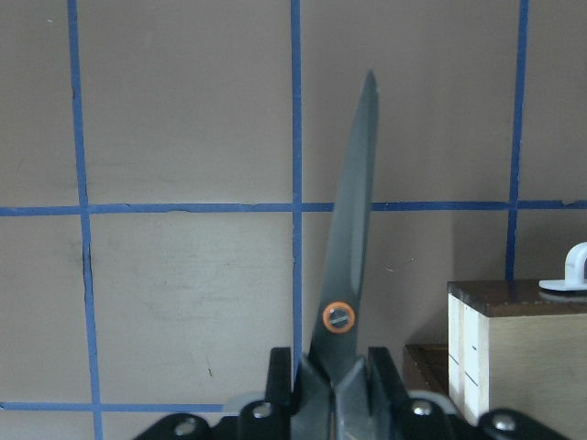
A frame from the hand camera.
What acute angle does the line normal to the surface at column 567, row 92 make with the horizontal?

90°.

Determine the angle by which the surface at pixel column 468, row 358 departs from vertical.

1°.

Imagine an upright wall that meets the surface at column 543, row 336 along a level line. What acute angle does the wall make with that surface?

83°.

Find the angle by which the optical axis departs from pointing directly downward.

7°.

